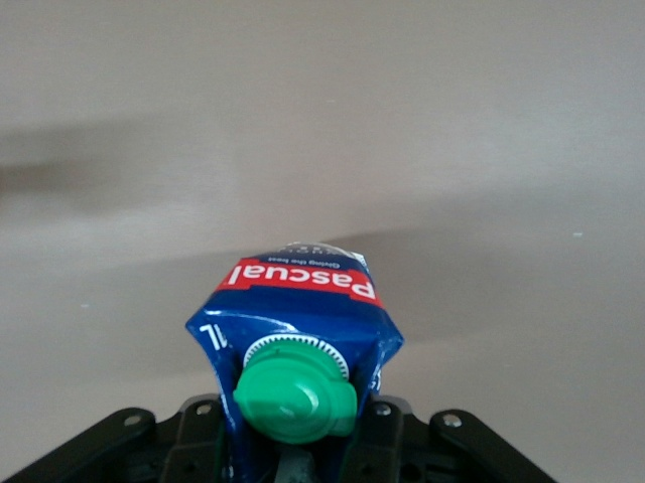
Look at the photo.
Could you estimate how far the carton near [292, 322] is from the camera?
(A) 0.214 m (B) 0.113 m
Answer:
(B)
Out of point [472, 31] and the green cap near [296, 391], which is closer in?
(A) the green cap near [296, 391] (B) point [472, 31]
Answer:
(A)
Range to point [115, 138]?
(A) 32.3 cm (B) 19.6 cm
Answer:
(A)
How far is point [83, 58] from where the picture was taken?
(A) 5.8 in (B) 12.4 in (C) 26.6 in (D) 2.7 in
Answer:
(B)
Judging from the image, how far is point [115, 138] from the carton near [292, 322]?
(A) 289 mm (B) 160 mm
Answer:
(A)
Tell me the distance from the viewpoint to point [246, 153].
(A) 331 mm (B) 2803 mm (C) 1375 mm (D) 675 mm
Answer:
(A)
